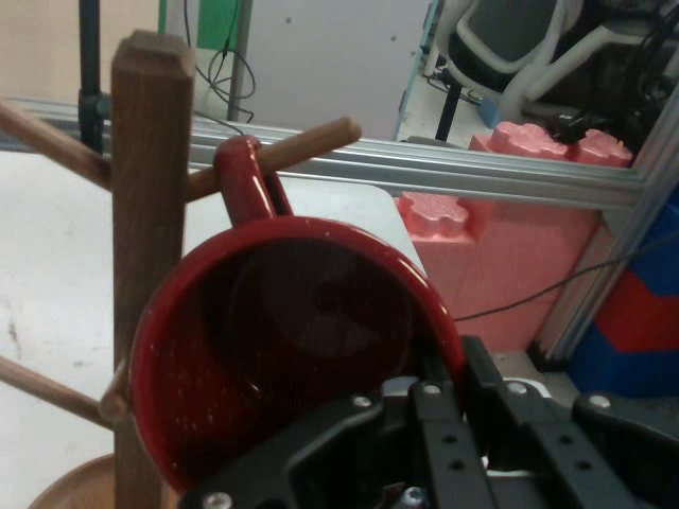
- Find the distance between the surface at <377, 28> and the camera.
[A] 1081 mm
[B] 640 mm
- [A] 1081 mm
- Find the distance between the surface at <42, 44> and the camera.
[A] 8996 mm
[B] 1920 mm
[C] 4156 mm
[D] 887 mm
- [D] 887 mm
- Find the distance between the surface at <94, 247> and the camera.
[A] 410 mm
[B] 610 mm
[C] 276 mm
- [B] 610 mm
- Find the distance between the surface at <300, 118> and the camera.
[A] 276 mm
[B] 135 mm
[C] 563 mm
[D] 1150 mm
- [D] 1150 mm
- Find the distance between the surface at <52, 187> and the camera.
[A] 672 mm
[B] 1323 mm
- [A] 672 mm
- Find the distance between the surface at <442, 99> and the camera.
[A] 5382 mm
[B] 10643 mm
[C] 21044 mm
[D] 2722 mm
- [D] 2722 mm
